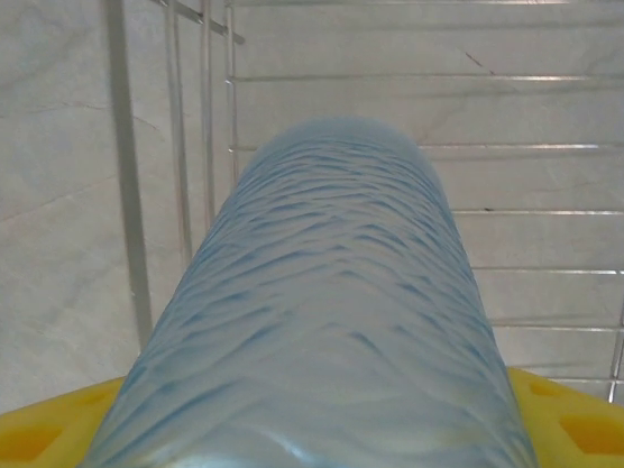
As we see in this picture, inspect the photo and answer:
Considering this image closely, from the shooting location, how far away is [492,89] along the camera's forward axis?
0.219 meters

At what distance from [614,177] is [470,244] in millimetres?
81

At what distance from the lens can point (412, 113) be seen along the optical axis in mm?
222

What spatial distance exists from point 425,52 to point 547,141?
78mm

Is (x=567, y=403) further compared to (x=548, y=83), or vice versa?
(x=548, y=83)

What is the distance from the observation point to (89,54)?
21.2 centimetres

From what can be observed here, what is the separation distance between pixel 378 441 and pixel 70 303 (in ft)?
0.785

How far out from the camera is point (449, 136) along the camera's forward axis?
225 mm

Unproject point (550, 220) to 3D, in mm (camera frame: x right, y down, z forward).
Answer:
(128, -7, 237)

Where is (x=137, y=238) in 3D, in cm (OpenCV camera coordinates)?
(-9.5, 0.2, 23.6)

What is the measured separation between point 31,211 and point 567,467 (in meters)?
0.256

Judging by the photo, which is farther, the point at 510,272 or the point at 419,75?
the point at 510,272

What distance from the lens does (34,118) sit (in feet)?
0.719

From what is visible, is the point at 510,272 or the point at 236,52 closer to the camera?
the point at 236,52

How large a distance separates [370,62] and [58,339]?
0.758ft

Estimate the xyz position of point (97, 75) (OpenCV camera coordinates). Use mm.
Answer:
(-107, -78, 214)

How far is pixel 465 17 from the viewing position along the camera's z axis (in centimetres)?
21.0

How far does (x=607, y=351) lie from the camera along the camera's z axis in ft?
0.848

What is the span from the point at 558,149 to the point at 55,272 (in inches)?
10.92

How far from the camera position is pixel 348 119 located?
0.212 m

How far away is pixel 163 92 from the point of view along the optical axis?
0.712ft
